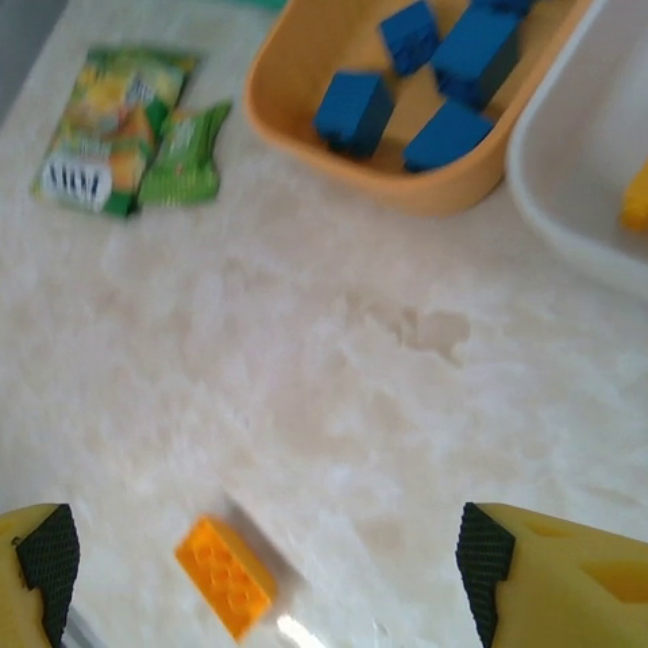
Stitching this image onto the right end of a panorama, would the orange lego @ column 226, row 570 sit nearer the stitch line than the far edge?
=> yes
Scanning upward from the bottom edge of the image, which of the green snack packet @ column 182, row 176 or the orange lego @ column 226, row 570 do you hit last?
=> the green snack packet
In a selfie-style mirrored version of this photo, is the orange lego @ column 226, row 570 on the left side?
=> no
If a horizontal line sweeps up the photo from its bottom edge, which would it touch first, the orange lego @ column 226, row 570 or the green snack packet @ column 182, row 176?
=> the orange lego
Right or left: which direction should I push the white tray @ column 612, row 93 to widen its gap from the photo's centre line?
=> right
